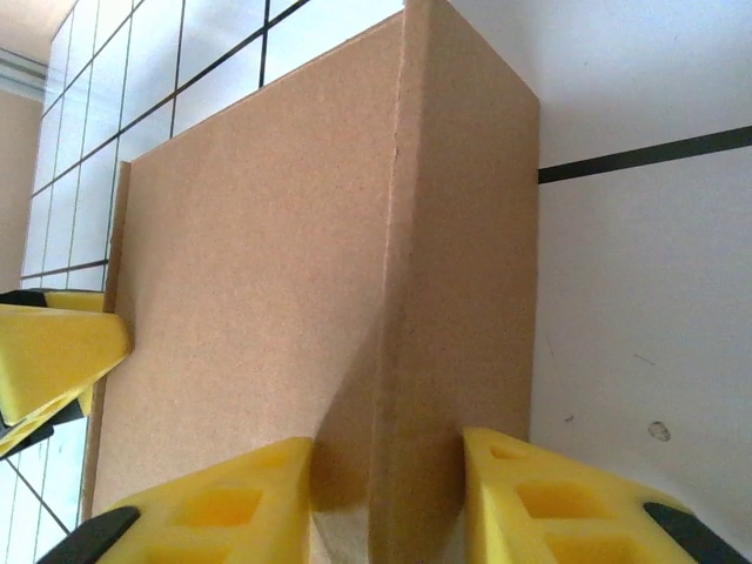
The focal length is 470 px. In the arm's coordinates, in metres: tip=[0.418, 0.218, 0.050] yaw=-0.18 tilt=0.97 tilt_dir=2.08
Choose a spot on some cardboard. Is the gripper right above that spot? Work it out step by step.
Cardboard: at (327, 252)
Going straight down, the gripper lands at: (385, 458)
Gap right in the image ≈ -0.005 m
Gap up in the image ≈ 0.042 m
Image right, in the arm's axes = (cos(yaw), sin(yaw)) = (cos(-0.18), sin(-0.18)) = (0.984, -0.179)
Image up, in the arm's axes = (-sin(yaw), cos(yaw)) = (0.179, 0.984)
Move = gap right × image right + gap up × image up = -0.005 × (0.984, -0.179) + 0.042 × (0.179, 0.984) = (0.003, 0.042) m
Goal = tip + move = (0.418, 0.218) + (0.003, 0.042) = (0.421, 0.260) m
Length of the move = √(0.003² + 0.042²) = 0.042 m
Lined up (within 0.02 m)? 0.042 ≥ 0.02, so no
